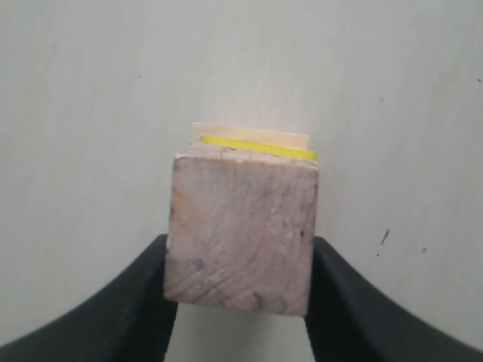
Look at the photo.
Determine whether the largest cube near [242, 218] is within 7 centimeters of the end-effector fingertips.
yep
